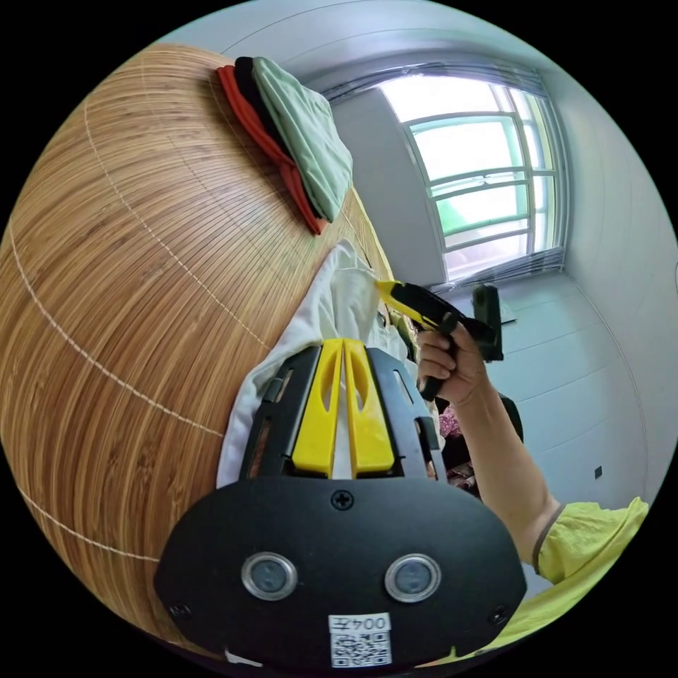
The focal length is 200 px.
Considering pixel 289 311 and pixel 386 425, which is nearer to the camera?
pixel 386 425

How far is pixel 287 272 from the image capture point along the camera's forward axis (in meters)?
0.20

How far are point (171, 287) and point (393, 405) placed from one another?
0.13 meters

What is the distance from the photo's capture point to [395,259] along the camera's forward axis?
7.644ft

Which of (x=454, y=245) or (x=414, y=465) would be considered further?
(x=454, y=245)

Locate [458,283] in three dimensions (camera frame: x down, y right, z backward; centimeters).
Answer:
(-88.1, 162.5, -245.4)

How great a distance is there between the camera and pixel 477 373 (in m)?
0.21

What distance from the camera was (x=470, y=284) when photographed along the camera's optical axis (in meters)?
2.41

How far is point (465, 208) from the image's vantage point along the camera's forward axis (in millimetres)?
1769

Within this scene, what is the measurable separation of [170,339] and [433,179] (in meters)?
2.55

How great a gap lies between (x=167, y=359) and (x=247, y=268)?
0.321 feet

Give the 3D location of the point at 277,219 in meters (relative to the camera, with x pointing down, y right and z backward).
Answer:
(-0.148, -0.076, -0.201)

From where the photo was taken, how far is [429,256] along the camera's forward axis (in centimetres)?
225.1

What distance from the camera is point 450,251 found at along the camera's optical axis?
219.3 centimetres

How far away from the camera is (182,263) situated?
90mm

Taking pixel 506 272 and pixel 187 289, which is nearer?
pixel 187 289

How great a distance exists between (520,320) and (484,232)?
4.019ft

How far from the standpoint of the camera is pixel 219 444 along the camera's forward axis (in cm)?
9.0

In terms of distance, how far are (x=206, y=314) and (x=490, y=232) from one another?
308.9 centimetres

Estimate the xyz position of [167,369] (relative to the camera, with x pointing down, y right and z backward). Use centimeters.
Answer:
(1.1, -8.5, -7.5)

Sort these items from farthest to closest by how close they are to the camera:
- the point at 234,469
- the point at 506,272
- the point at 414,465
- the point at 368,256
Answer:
the point at 506,272 → the point at 368,256 → the point at 234,469 → the point at 414,465

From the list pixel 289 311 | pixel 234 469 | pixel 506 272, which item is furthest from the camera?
pixel 506 272

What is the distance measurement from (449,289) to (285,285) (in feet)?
9.54
